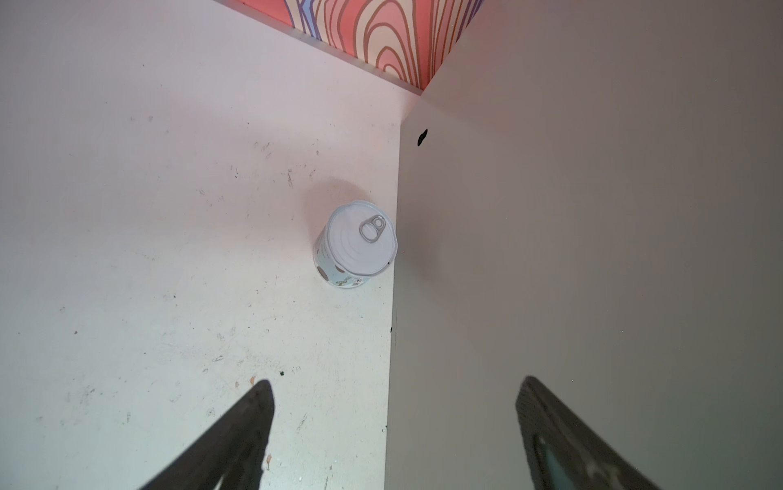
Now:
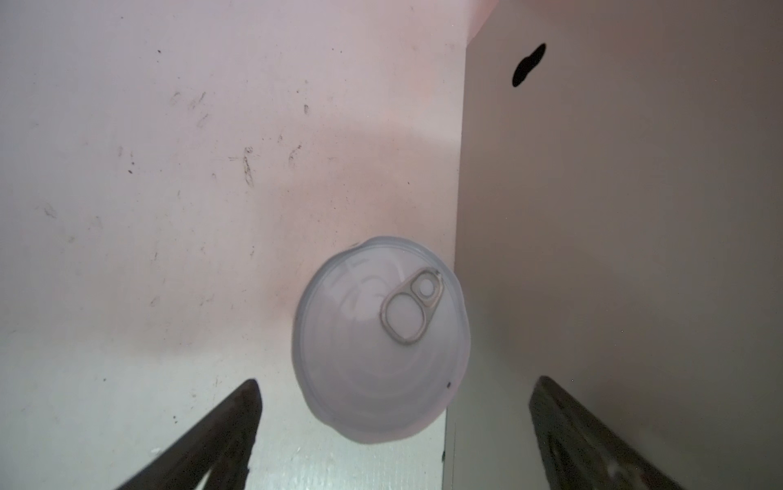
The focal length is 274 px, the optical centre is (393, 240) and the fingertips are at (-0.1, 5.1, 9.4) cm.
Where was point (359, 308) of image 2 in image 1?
[351, 226]
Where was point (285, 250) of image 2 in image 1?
[308, 218]
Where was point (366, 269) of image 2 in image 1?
[353, 212]
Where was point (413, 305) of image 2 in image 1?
[372, 228]
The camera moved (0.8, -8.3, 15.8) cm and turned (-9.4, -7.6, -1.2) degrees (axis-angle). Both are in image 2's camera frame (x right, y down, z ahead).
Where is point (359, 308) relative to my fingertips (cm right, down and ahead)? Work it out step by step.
Same point in image 1: (351, 226)
Lens distortion: small
Corrected for the turn = (351, 226) rotated by (9.4, 7.6, 1.2) degrees = (388, 180)
Shift in y = 180 - 308 = -128 px
Pixels from centre = 180 - 240 = -60 px
Depth = (focal length * move down - pixels from centre * move ahead) / shift = (274 * (-8.3) - (-60) * 15.8) / (-128) = (-2274.2 - (-948)) / (-128) = -1326.2 / (-128) = 10.4 cm
Right of the camera ~ -1.3 cm
Down from the camera ~ 2.4 cm
From the fingertips = (right, down, depth) - fingertips = (-1.3, 2.4, 10.4) - (-0.1, 5.1, 9.4) = (-1.2, -2.7, 1.0) cm
Between the fingers? no
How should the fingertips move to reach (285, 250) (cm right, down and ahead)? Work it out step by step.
Same point in image 1: (308, 218)
Lens distortion: small
Corrected for the turn = (308, 218) rotated by (9.4, 7.6, 1.2) degrees = (346, 172)
Shift in y = 172 - 250 = -78 px
Pixels from centre = 172 - 240 = -68 px
Depth = (focal length * move down - pixels from centre * move ahead) / shift = (274 * (-8.3) - (-68) * 15.8) / (-78) = (-2274.2 - (-1074.4)) / (-78) = -1199.8 / (-78) = 15.4 cm
Right of the camera = (x - centre x) * depth / focal length = (285 - 393) * 15.4 / 274 = -6.1 cm
Down from the camera = (y - centre y) * depth / focal length = (250 - 240) * 15.4 / 274 = 0.6 cm
From the fingertips = (right, down, depth) - fingertips = (-6.1, 0.6, 15.4) - (-0.1, 5.1, 9.4) = (-6.0, -4.5, 6.0) cm
Between the fingers? no
